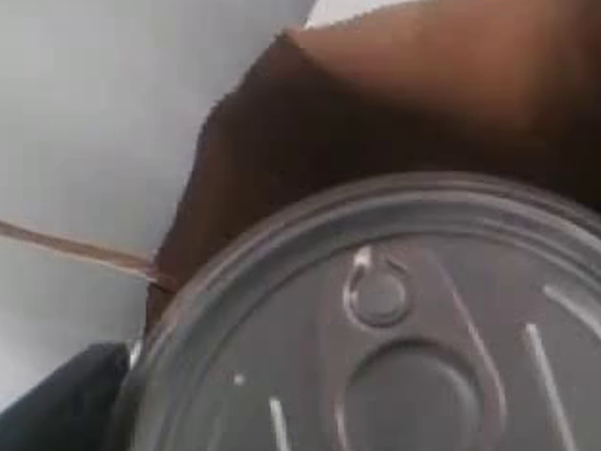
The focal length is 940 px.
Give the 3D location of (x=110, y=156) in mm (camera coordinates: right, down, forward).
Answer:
(-116, -43, 602)

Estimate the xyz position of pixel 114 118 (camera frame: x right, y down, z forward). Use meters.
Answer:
(-0.113, -0.066, 0.595)

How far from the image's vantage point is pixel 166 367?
0.316ft

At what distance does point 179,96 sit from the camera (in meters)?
0.625

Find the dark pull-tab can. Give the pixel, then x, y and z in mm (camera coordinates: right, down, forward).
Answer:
[432, 432], at (13, 19, 90)

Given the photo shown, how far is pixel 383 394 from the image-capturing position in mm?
92

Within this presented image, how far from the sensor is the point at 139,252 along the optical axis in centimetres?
65.1

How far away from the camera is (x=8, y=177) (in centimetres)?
56.2

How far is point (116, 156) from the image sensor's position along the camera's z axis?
606 mm

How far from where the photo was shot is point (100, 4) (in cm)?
56.1

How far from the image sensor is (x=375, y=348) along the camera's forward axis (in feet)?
0.306
